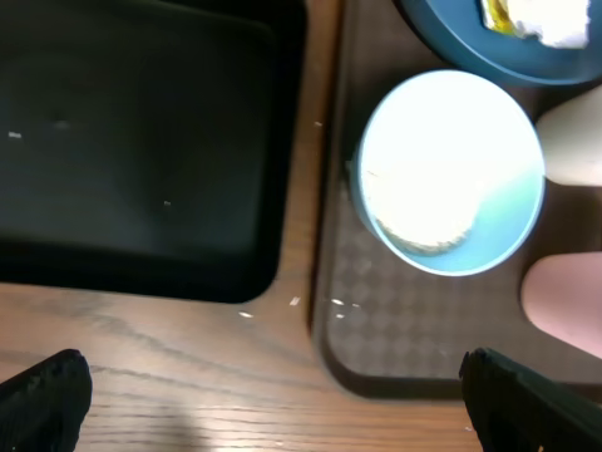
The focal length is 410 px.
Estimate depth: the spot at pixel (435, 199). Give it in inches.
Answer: Close to 11 inches.
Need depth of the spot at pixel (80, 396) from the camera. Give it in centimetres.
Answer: About 9 centimetres from the camera.
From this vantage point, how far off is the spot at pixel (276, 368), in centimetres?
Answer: 27 centimetres from the camera.
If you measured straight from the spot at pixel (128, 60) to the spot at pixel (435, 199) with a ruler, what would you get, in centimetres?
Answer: Straight line: 21 centimetres.
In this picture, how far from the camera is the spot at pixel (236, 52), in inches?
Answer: Roughly 10 inches from the viewpoint.
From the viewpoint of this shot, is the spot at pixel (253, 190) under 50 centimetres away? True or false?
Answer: true
